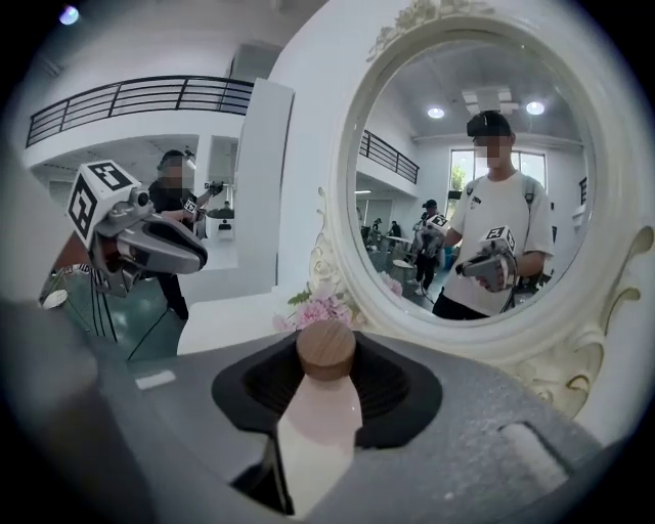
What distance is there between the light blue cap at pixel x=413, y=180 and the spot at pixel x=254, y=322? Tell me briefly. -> The camera can't see the light blue cap from here.
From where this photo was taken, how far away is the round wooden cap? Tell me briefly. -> Along the camera's viewing axis, the round wooden cap is 8.1 centimetres out.
